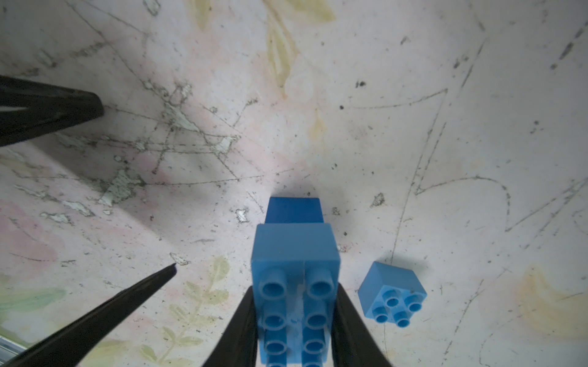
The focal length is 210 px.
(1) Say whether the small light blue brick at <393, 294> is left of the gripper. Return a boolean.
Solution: false
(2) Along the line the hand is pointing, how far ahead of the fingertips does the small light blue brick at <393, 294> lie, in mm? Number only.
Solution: 27
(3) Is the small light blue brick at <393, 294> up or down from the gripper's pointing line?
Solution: down
